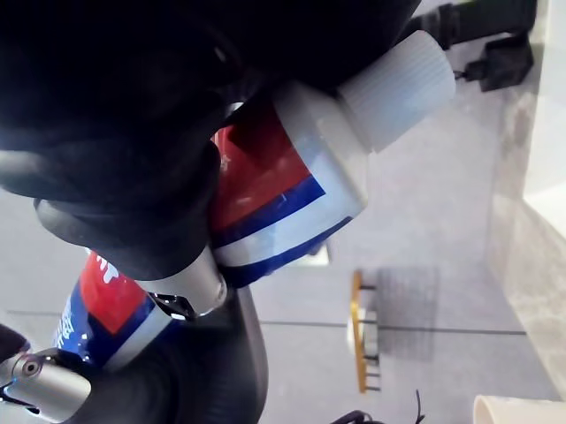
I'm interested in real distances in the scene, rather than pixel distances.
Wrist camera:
From the point at x=301, y=341 to the point at x=414, y=279 it is 425 millimeters.
In this image, the depth of the point at x=301, y=341 is roughly 864 millimeters.
The distance from the camera to the point at x=485, y=372 is 707 millimeters.
